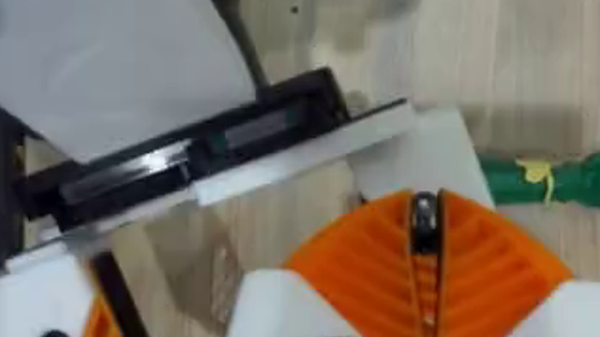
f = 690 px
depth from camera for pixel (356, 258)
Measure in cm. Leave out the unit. 14.3
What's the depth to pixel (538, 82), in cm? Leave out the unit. 38.6
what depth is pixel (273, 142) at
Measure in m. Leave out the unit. 0.214
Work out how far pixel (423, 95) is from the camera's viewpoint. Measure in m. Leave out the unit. 0.396
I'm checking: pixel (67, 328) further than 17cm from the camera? yes
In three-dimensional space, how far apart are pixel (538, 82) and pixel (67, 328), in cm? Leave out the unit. 27.6
